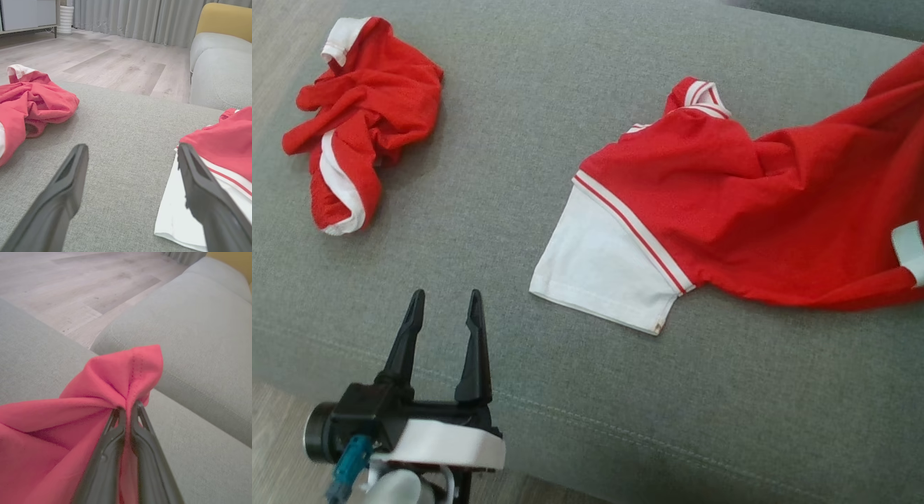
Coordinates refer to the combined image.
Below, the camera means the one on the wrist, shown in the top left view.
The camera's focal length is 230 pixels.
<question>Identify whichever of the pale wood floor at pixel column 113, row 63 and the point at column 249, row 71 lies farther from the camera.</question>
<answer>The pale wood floor at pixel column 113, row 63 is the farther one.</answer>
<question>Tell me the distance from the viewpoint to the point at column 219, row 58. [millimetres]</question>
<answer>I'd estimate 1165 millimetres.</answer>
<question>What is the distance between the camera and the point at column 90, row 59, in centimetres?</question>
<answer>The point at column 90, row 59 sits about 218.6 centimetres away.</answer>
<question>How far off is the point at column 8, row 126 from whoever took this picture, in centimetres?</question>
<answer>I'd say 24.8 centimetres.</answer>
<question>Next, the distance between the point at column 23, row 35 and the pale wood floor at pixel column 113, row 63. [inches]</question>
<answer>Straight line: 57.0 inches.</answer>
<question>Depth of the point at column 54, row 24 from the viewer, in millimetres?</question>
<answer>Somewhere near 2801 millimetres.</answer>
